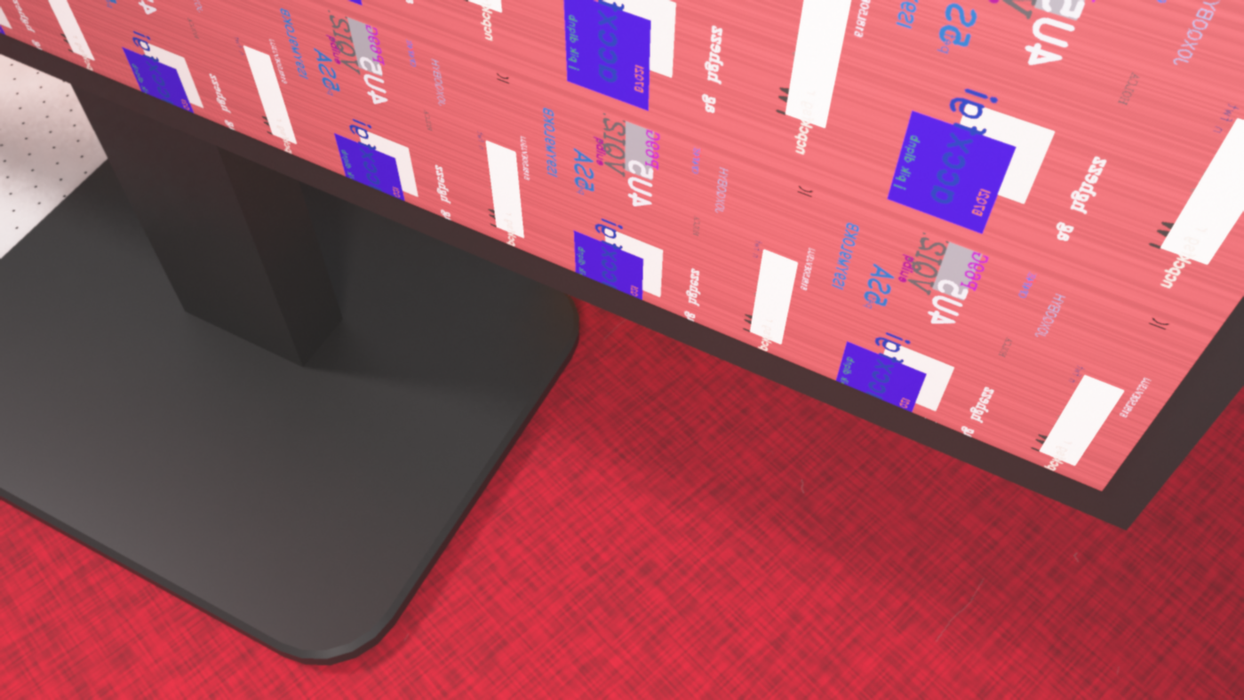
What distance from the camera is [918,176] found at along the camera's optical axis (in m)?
0.204

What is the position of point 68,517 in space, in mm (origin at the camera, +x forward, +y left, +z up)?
(394, 186, -56)

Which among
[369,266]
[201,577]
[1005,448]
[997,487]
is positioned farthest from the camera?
[369,266]

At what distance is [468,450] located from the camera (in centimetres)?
40.9

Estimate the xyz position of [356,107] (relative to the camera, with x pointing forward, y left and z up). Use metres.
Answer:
(0.269, 0.061, 0.056)

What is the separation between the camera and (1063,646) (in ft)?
1.248

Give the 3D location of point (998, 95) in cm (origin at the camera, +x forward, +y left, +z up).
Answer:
(18.3, -5.9, 4.0)

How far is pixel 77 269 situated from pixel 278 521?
0.475 feet

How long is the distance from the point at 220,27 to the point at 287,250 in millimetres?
127

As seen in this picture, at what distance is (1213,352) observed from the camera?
0.202 metres

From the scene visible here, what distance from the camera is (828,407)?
432mm

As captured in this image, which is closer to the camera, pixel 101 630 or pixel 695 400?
pixel 101 630

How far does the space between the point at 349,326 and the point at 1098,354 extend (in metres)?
0.294

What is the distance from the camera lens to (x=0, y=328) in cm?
43.8

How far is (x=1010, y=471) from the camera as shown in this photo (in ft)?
0.838

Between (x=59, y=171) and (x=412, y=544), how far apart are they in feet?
0.808

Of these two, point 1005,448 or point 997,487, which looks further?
point 997,487

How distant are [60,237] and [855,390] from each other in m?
0.346

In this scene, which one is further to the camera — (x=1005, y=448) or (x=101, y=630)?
(x=101, y=630)

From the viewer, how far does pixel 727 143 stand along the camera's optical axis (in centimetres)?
22.0

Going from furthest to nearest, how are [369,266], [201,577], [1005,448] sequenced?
[369,266] > [201,577] > [1005,448]

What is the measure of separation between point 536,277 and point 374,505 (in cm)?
14.4

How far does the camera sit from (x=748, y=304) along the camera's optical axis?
25.4cm
